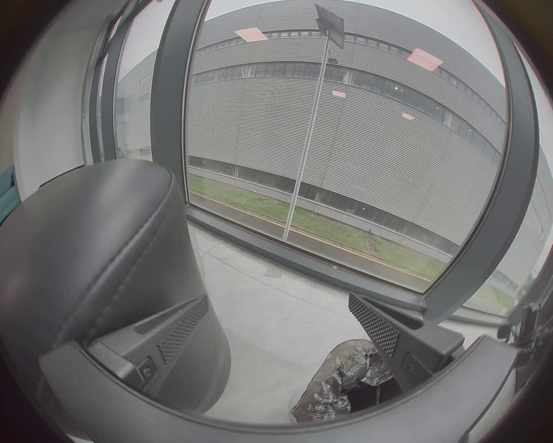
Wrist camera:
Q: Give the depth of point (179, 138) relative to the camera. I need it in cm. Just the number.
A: 60.8
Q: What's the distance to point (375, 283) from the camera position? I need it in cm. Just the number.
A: 56.2
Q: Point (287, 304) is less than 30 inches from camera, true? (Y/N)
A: Y
